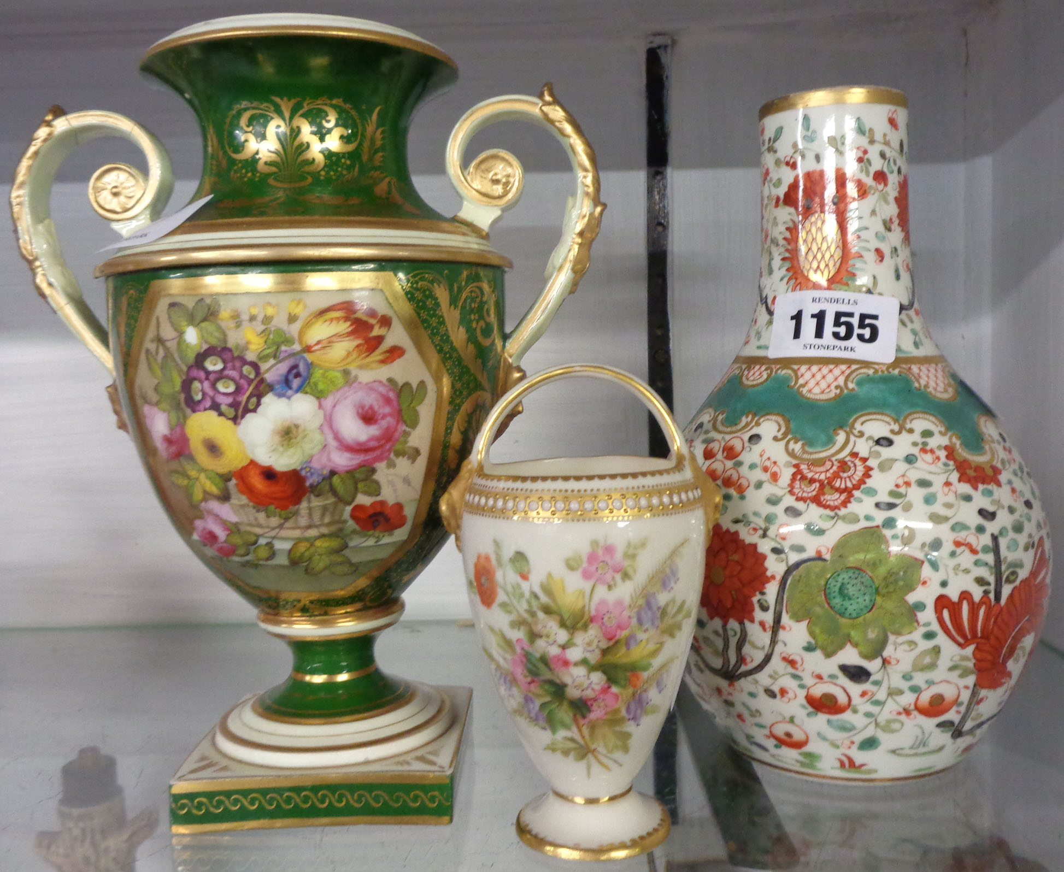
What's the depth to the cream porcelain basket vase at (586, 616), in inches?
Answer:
approximately 19.1 in
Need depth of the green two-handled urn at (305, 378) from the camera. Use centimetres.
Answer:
approximately 51.8 cm
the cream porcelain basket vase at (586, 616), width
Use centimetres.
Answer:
approximately 6.8 cm
